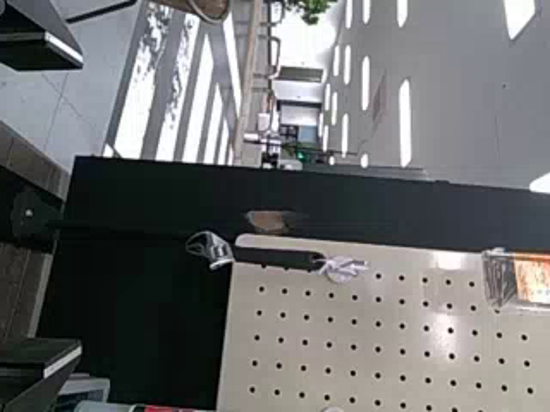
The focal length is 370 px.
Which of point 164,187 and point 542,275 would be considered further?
point 164,187

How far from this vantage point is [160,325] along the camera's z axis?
47.6 cm

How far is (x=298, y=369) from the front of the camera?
44.0cm

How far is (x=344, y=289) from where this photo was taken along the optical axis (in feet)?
1.543

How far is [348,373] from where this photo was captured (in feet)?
1.439

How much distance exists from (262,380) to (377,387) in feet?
0.439

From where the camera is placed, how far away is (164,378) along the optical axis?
0.456 metres

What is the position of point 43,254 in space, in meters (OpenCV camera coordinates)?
(-0.326, 0.069, 0.510)

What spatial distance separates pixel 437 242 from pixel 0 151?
0.559 metres

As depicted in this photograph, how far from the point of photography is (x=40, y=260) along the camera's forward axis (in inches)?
19.83

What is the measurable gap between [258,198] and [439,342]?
0.953ft

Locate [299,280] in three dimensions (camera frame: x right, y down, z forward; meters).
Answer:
(0.031, 0.095, 0.474)

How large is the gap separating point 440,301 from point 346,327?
0.122 meters

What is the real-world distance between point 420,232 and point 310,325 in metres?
0.197

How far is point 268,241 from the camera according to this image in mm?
486

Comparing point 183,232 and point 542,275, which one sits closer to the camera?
point 542,275

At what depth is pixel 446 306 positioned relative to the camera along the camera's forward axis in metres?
0.462

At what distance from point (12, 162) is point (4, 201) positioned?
53 millimetres

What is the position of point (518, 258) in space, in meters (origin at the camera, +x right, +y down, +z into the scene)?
(0.252, 0.055, 0.393)

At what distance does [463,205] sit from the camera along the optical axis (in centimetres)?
52.6
